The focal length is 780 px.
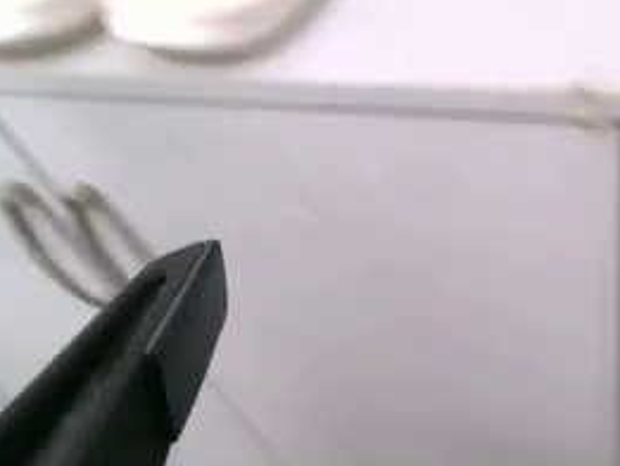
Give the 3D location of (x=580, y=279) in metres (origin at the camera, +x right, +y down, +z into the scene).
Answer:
(0.127, 0.021, 0.348)

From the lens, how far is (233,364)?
0.59 m

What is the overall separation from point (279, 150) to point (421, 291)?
0.372 feet

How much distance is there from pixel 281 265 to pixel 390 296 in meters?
0.06

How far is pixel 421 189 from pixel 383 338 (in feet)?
0.52

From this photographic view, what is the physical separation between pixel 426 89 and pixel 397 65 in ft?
0.04

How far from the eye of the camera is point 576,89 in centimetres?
26.1

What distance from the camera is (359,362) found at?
1.681 ft

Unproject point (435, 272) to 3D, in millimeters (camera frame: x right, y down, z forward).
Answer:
(64, 20, 390)

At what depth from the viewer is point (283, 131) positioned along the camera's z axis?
0.34 meters

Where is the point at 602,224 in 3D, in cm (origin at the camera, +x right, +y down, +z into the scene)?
(12.3, -0.4, 31.3)

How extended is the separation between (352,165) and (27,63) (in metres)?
0.15

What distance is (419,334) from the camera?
0.45 m

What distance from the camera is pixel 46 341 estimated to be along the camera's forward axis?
0.67m

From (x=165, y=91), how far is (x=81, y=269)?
0.23 metres

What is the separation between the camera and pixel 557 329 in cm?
39.3

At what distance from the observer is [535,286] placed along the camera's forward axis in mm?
368

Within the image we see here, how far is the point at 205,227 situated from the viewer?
1.415 ft
